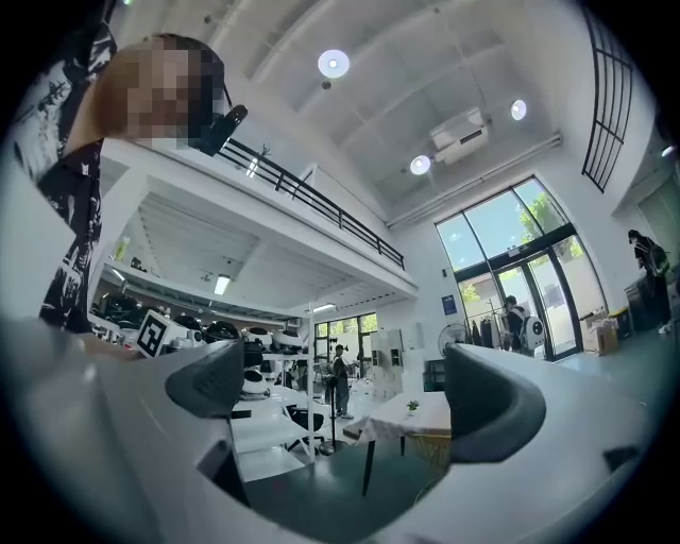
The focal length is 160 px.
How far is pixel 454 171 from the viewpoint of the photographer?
12.853 feet

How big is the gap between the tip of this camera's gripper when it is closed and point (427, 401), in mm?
1557

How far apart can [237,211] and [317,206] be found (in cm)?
171.8

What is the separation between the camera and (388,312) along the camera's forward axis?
4.665 m

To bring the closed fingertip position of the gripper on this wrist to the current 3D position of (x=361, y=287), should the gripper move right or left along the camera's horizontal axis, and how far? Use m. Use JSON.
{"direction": "right", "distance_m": 0.612}

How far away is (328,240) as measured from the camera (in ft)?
7.411

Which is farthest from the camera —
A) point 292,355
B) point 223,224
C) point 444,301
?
point 444,301

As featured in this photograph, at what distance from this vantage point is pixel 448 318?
11.440 feet

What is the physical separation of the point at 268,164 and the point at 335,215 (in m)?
1.516

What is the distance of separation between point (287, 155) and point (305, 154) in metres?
0.432

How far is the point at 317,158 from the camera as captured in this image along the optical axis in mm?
3495

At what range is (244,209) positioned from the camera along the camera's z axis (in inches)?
59.98

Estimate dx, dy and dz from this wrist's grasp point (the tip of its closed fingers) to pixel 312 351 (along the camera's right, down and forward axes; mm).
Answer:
(-284, 866, 1544)

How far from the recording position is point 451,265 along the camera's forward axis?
3932mm

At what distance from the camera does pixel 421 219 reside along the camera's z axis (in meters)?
4.939

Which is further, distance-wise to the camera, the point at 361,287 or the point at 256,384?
the point at 361,287

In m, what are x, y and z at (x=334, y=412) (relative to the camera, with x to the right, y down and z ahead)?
(-0.075, 2.178, 1.935)

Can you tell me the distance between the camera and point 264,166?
2410 millimetres

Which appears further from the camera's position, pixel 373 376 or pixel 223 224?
pixel 373 376

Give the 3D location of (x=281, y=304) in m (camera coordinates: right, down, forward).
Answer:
(-1.889, 1.179, 4.983)

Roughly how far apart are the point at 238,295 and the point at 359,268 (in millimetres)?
3574

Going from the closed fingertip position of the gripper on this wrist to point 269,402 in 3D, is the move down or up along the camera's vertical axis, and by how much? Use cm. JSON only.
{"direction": "down", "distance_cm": 123.0}

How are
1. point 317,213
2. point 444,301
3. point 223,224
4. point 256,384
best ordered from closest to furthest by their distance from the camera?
1. point 256,384
2. point 223,224
3. point 317,213
4. point 444,301

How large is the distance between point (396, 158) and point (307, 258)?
3900mm

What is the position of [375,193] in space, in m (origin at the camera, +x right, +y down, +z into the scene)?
(1.197, -2.447, 4.944)

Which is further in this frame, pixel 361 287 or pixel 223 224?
pixel 361 287

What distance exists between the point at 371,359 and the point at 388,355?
613 millimetres
